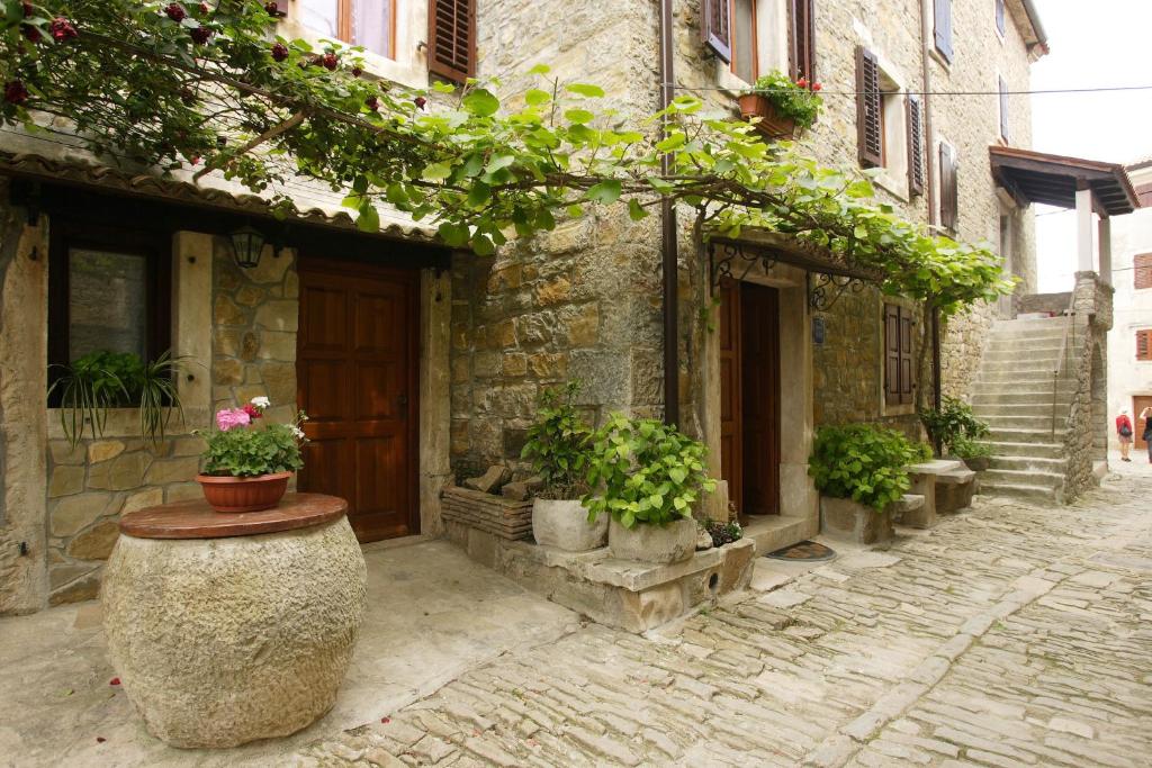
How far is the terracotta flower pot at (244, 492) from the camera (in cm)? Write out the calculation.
Opposite edges: (197, 480), (291, 475)
True size: about 35.7 cm
Apparent size = sqrt((291 - 197)^2 + (480 - 475)^2) = 94 px
Focal length: about 640 px
Depth = focal length * true size / apparent size = 640 * 35.7 / 94 = 243.1 cm
